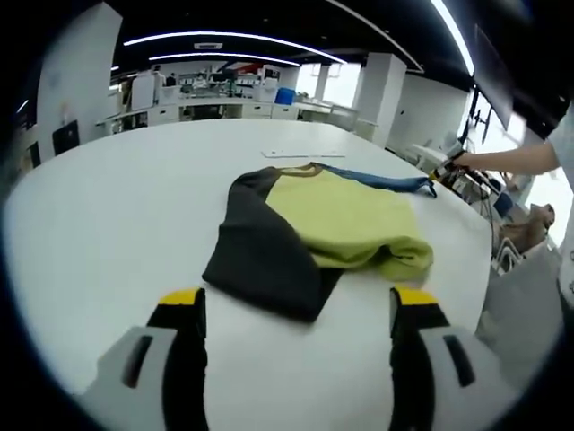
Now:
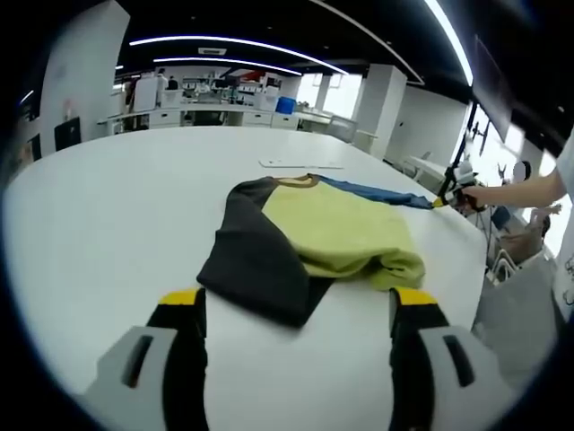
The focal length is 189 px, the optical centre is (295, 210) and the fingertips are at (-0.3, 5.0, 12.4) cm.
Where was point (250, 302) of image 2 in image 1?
[257, 298]
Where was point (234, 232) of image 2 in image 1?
[238, 225]
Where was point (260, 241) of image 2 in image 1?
[265, 234]
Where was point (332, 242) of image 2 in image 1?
[339, 232]
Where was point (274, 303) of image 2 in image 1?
[284, 297]
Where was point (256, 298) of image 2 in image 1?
[264, 293]
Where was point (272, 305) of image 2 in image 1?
[281, 300]
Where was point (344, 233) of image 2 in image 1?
[351, 222]
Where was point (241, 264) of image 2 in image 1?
[247, 258]
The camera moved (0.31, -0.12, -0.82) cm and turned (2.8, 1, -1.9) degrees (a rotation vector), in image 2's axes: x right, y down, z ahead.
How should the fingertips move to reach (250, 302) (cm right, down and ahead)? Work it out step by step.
Same point in image 1: (257, 298)
Lens distortion: small
Corrected for the turn = (257, 298) rotated by (-2.8, -1, 1.9) degrees = (249, 308)
Shift in y = 308 − 302 = 6 px, too small to triangulate
Depth ≈ 16.4 cm
Right of the camera ≈ -4.4 cm
Down from the camera ≈ 8.9 cm
From the fingertips = (right, down, depth) − fingertips = (-4.4, 8.9, 16.4) − (-0.3, 5.0, 12.4) = (-4.1, 3.9, 4.0) cm
Would the fingertips close on that exact spot? no
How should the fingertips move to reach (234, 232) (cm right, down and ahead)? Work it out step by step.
Same point in image 1: (238, 225)
Lens distortion: small
Corrected for the turn = (238, 225) rotated by (-2.8, -1, 1.9) degrees = (233, 232)
Shift in x = 233 − 234 = -1 px, too small to triangulate
Depth ≈ 23.0 cm
Right of the camera ≈ -7.8 cm
Down from the camera ≈ 2.7 cm
From the fingertips = (right, down, depth) − fingertips = (-7.8, 2.7, 23.0) − (-0.3, 5.0, 12.4) = (-7.5, -2.3, 10.6) cm
Would the fingertips close on that exact spot? no
